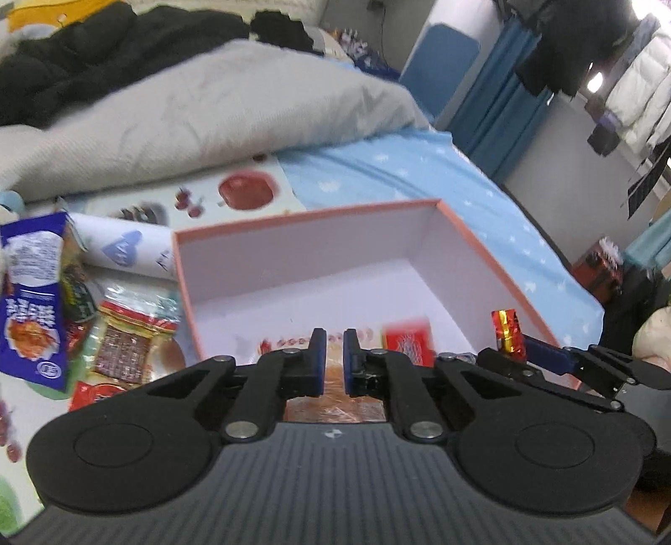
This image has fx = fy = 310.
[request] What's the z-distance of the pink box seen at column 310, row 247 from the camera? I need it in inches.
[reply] about 13.7 inches
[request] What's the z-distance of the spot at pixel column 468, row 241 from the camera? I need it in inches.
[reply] about 14.8 inches
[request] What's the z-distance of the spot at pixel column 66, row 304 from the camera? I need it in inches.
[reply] about 8.9 inches
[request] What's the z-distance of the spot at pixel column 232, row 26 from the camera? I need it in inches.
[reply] about 22.6 inches
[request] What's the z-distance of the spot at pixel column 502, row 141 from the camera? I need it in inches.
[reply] about 74.5 inches
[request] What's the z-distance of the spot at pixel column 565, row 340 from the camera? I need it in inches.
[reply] about 18.5 inches
